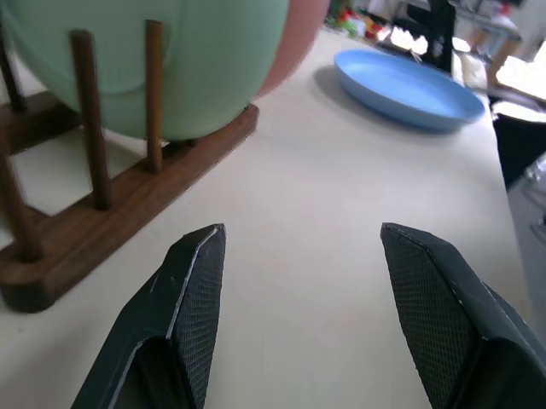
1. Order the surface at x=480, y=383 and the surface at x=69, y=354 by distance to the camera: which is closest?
the surface at x=480, y=383
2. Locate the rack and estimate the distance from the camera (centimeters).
x=129, y=214, 16.9 cm
